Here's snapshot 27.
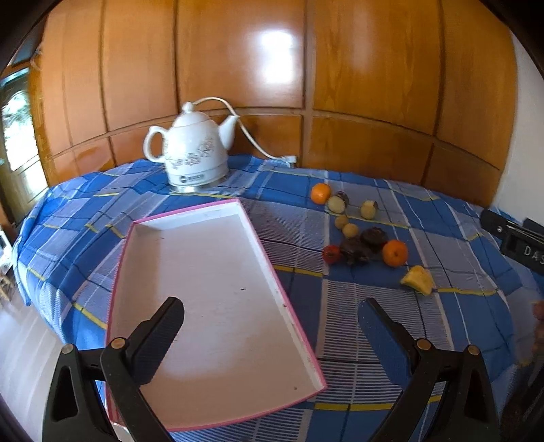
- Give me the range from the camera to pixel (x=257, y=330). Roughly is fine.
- Approximately 193 mm.
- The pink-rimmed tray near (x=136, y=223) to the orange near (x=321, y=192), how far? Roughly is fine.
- Approximately 333 mm.
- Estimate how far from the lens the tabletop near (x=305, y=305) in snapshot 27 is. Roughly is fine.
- Approximately 219 mm.
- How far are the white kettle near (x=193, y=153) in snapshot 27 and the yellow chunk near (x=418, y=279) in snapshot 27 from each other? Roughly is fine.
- Approximately 450 mm.
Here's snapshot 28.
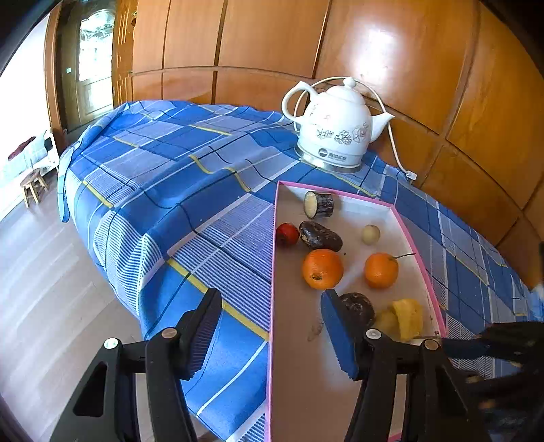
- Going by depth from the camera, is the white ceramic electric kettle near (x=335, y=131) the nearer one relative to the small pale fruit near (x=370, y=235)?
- No.
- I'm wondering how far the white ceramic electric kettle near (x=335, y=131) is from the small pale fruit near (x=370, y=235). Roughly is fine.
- Approximately 215 mm.
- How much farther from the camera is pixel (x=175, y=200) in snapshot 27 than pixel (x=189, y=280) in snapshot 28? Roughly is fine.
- 219 mm.
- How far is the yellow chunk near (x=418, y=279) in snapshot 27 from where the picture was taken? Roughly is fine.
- Approximately 215 mm.
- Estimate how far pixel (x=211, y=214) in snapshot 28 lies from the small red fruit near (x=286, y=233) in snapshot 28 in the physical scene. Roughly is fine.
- Approximately 101 mm.
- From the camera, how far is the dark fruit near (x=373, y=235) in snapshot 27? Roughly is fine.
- Approximately 294 mm.
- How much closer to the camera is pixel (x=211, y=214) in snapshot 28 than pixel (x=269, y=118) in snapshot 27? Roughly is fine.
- 251 mm.
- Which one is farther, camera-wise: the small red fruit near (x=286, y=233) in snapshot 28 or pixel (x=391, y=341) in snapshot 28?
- The small red fruit near (x=286, y=233) in snapshot 28.
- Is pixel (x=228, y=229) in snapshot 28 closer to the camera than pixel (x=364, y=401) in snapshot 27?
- No.
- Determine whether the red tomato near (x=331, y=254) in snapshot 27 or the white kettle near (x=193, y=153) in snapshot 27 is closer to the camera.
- The red tomato.
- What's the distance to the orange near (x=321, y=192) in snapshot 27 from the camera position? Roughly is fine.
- Approximately 376 mm.
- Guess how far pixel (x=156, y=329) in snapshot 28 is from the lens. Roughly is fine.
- Approximately 166 mm.
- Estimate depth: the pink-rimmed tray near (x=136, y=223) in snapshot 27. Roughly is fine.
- Approximately 295 mm.
